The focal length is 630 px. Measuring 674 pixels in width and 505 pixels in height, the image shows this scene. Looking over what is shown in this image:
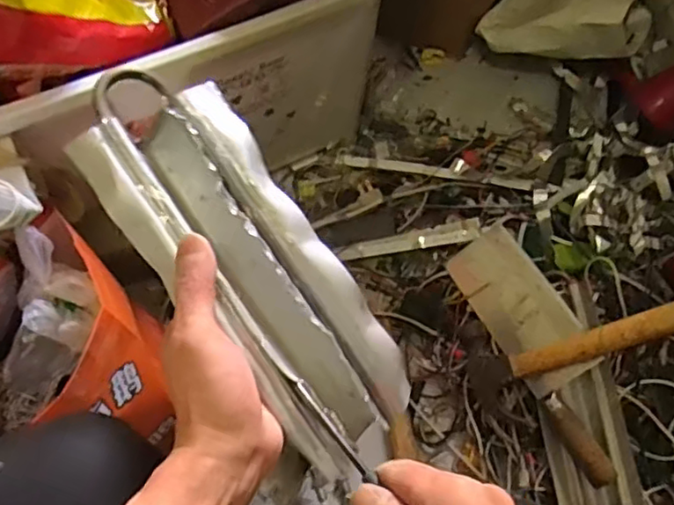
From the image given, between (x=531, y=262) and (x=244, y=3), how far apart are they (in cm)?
47.6

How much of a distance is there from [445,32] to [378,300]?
1.690 ft

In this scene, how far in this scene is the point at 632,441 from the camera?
72.1 cm

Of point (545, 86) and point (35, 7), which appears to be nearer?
point (35, 7)

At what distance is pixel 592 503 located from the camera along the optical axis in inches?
27.14

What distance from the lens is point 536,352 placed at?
761 millimetres

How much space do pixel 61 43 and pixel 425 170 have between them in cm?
51.1

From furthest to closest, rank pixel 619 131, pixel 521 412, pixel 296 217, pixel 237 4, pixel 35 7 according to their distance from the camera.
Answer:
1. pixel 619 131
2. pixel 521 412
3. pixel 237 4
4. pixel 35 7
5. pixel 296 217

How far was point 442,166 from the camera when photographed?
36.21 inches

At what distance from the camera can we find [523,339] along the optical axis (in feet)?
2.578

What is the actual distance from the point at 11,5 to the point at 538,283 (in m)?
0.657

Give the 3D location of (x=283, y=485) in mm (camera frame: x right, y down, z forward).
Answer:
(-63, 276, 739)

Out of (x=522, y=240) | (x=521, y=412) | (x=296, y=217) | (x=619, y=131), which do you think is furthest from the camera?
(x=619, y=131)

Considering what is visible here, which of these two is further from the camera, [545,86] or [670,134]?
[545,86]

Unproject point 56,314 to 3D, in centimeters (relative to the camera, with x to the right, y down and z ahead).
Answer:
(-27.9, 6.2, 62.6)

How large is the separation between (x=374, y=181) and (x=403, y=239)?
0.109m

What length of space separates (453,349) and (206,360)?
50.7cm

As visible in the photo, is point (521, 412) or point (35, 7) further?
point (521, 412)

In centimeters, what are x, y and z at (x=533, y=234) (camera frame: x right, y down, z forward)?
(26.4, -2.4, 83.8)

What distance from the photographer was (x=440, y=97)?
1033mm

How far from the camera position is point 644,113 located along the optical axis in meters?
0.935

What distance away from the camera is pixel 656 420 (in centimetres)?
72.4

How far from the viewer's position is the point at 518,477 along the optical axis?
2.376ft
